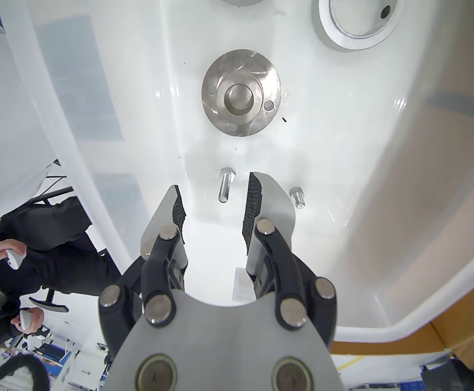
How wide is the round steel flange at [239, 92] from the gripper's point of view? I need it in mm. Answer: 56
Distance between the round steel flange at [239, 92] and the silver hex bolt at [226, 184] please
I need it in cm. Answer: 7.6
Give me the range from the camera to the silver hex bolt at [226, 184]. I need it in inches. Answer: 6.3
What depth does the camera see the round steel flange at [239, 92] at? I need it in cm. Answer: 11.1
